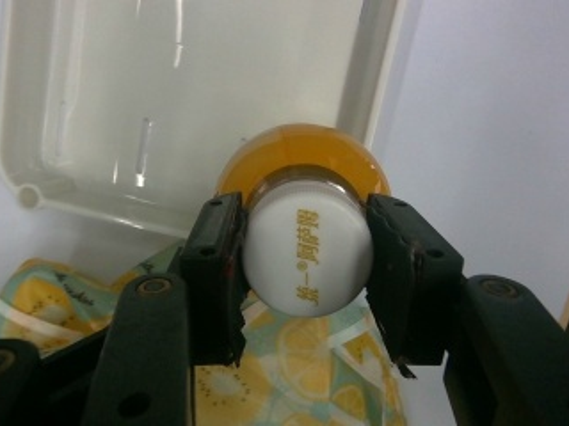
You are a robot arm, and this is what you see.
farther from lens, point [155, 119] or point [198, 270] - Point [155, 119]
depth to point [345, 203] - 9.0cm
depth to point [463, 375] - 7.1cm
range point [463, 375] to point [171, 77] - 22.5cm
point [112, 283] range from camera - 26.4cm
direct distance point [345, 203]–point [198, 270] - 3.7cm
